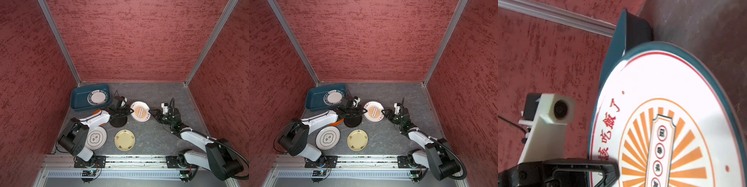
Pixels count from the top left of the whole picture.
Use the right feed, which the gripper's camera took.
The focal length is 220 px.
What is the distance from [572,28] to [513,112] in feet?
1.08

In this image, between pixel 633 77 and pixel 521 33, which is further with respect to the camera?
pixel 521 33

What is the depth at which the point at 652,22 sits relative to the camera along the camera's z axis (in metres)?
0.55

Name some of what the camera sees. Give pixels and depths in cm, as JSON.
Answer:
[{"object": "orange sunburst", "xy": [675, 168], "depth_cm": 15.2}]

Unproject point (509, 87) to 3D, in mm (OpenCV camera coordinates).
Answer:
(-329, -13, 785)

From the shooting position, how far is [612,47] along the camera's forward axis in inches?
26.04

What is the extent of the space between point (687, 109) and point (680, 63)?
0.03 meters

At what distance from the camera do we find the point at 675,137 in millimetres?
153

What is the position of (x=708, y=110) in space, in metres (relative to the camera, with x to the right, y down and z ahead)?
(0.051, 0.009, 0.119)

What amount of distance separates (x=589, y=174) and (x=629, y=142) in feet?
0.20

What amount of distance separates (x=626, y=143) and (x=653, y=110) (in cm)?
4.8

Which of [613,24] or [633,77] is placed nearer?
[633,77]

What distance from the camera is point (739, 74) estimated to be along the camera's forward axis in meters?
0.22

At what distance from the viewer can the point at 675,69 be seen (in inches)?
5.77

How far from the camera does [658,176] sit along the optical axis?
166 mm

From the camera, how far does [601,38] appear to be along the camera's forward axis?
0.90 m

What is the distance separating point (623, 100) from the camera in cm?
20.8

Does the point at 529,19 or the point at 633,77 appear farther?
the point at 529,19
